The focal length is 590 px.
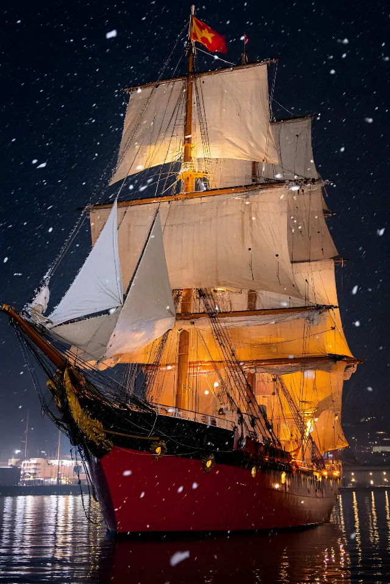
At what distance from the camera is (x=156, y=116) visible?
31.4 metres

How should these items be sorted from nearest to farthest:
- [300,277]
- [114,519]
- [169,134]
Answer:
[114,519] < [169,134] < [300,277]

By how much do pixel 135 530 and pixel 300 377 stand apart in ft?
65.2

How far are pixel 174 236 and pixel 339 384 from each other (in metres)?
16.2

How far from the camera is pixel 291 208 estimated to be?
38.6 m

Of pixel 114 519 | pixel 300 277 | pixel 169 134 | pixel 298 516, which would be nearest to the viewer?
pixel 114 519

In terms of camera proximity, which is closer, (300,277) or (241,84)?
(241,84)

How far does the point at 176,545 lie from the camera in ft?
54.9

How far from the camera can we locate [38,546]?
741 inches

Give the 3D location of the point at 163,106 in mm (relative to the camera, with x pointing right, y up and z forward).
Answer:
(-1666, 9851, 31359)

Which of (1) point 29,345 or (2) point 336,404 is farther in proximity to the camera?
(2) point 336,404

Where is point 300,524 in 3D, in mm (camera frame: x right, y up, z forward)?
(4671, -10358, 26250)

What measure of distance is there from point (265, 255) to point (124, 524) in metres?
14.1

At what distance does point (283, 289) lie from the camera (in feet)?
88.0

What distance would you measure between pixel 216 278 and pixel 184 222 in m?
3.16

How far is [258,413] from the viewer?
26906 mm

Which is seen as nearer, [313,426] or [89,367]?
[89,367]

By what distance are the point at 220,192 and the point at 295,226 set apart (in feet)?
37.2

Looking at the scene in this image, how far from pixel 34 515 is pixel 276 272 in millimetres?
22771

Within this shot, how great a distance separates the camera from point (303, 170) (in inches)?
1610

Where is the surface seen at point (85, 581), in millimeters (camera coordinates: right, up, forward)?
(-2258, -5995, 12195)

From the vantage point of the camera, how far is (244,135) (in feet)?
98.8

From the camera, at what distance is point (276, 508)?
22.9m
